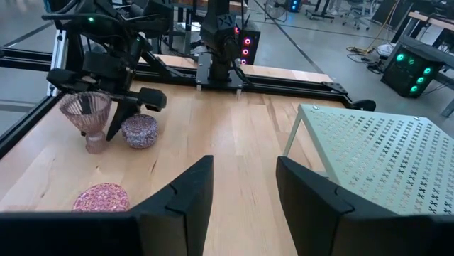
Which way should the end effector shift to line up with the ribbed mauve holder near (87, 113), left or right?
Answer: left
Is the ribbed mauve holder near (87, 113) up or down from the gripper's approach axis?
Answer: down
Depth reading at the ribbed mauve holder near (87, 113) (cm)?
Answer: 37.6 centimeters
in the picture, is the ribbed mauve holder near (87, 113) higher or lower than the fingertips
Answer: higher
